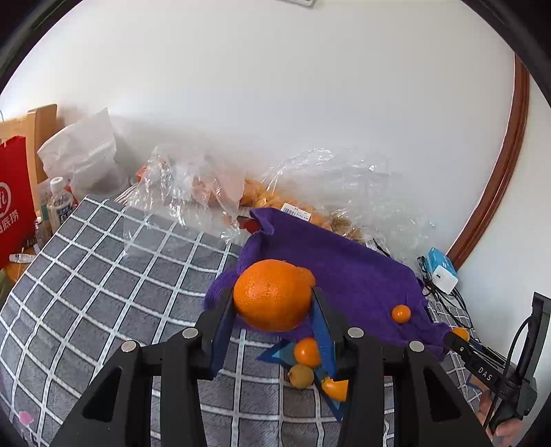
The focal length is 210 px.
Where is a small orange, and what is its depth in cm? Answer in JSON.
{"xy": [307, 352], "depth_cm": 18.5}
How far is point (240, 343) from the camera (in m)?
0.19
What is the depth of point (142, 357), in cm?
6.1
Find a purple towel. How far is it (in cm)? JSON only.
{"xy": [364, 283], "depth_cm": 33.9}
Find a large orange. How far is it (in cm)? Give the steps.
Position in the image: (272, 294)
Edge pixels: (234, 287), (310, 303)
Size in the image = √((310 - 234)² + (303 - 287)²) = 78 px
Real size ≈ 4.0 cm
Distance from the camera = focal length × real size / size in the image = 210 × 4.0 / 78 = 10.8 cm
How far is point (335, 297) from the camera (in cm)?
28.9
